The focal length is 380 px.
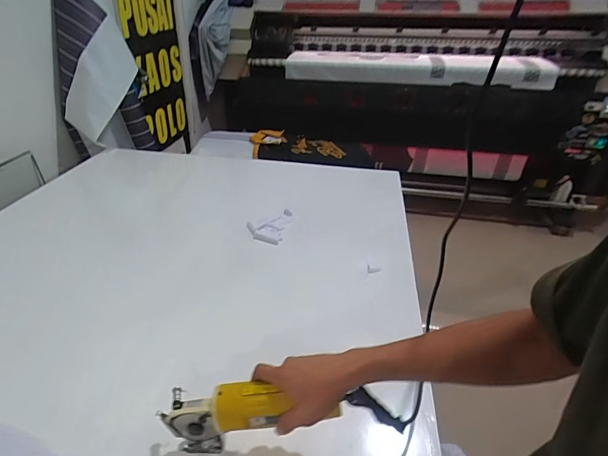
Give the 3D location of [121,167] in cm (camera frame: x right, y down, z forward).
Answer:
(-71.9, -23.6, 144.5)

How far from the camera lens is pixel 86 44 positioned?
159.0 cm

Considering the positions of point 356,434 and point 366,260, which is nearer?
point 356,434

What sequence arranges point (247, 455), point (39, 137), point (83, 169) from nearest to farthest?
point (247, 455), point (83, 169), point (39, 137)

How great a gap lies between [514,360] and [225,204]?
1.286 meters

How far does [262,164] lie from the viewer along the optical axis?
1538 mm

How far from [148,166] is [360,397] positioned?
1.310 m

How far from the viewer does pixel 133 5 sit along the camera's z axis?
7.134 feet

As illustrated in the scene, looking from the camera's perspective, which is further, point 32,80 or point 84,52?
point 84,52

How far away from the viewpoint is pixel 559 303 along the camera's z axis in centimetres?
35.9

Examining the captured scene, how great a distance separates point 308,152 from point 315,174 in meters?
0.305

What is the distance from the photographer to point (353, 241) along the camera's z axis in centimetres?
152.6

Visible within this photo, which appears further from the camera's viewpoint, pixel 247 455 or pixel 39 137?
pixel 39 137

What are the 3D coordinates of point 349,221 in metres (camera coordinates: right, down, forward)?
(0.175, -0.025, 1.518)

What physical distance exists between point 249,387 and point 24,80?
155.8 cm

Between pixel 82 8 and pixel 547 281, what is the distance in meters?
2.009

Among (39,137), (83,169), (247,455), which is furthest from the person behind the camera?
(39,137)

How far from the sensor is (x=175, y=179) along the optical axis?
5.063 feet

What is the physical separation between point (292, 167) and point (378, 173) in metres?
0.331

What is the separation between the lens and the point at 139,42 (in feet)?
7.442

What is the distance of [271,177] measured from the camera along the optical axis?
154.2 centimetres

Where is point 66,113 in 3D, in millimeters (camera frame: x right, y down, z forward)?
(-1029, -499, 1576)

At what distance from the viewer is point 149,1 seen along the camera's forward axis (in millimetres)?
2316
